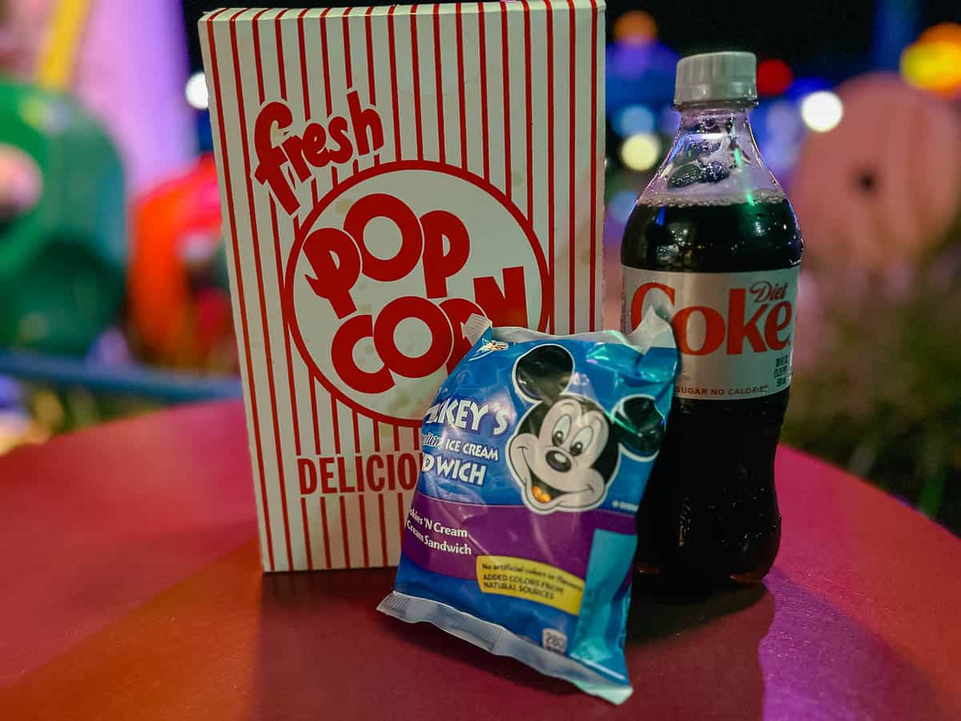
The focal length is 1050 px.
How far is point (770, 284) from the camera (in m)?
0.396
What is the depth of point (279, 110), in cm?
42.4
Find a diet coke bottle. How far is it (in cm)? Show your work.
Location: (717, 326)
Endpoints: (713, 583), (717, 53)
Span in the image = √((717 − 713)² + (583 − 53)²) = 530 px
Actual span ≈ 21.1 cm
Depth = focal length × actual span / span in the image = 1050 × 21.1 / 530 = 41.8 cm
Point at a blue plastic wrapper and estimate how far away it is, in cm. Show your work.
Location: (536, 497)
Endpoints: (504, 653), (573, 336)
Span in the image = √((573 − 504)² + (653 − 336)²) = 324 px
Actual span ≈ 12.2 cm
Depth = focal length × actual span / span in the image = 1050 × 12.2 / 324 = 39.5 cm
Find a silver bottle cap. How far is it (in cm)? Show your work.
Location: (716, 78)
Endpoints: (676, 82), (756, 72)
Span in the image = √((756 − 676)² + (82 − 72)²) = 81 px
Actual span ≈ 3.1 cm
Depth = focal length × actual span / span in the image = 1050 × 3.1 / 81 = 40.2 cm
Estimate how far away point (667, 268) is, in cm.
41.0
